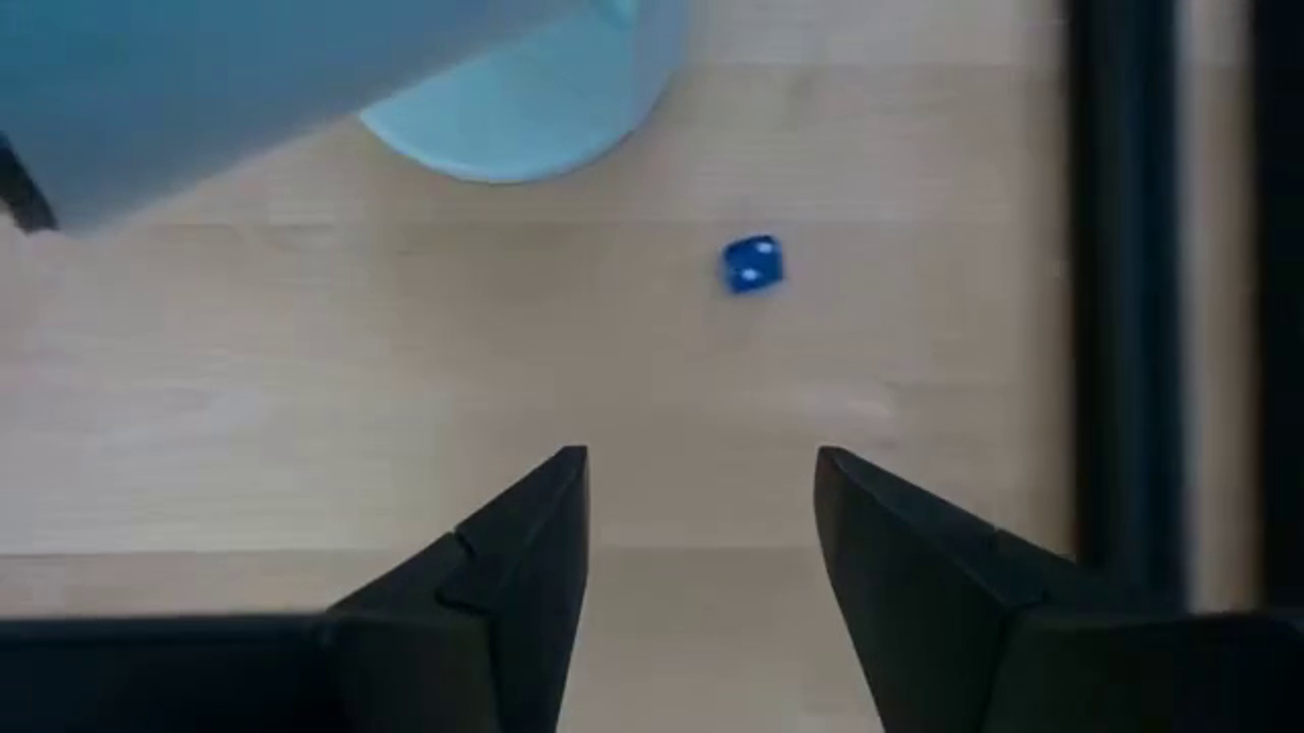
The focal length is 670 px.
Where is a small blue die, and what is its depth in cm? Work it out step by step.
Position in the image: (754, 255)
Endpoints: (724, 269), (781, 259)
Span in the image = sqrt((781 - 724)^2 + (269 - 259)^2) = 58 px
True span ≈ 1.6 cm
Depth = focal length * true span / span in the image = 670 * 1.6 / 58 = 18.5 cm
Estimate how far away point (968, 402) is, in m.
0.193
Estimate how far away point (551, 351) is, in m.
0.190
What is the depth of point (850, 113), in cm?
19.4
